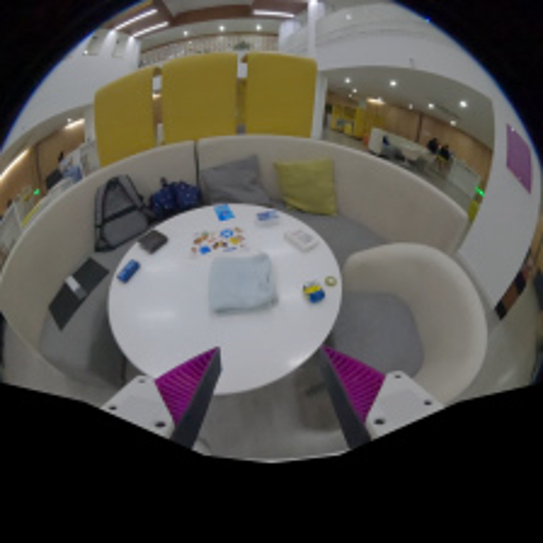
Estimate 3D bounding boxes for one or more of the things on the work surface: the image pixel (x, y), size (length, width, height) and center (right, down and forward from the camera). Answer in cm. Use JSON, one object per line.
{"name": "blue and yellow object", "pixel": [311, 292], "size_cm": [5.5, 5.1, 3.0], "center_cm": [12.2, 6.7, 61.4]}
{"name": "folded light blue cloth", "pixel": [236, 282], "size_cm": [19.7, 19.4, 2.2], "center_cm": [-9.2, 3.0, 63.8]}

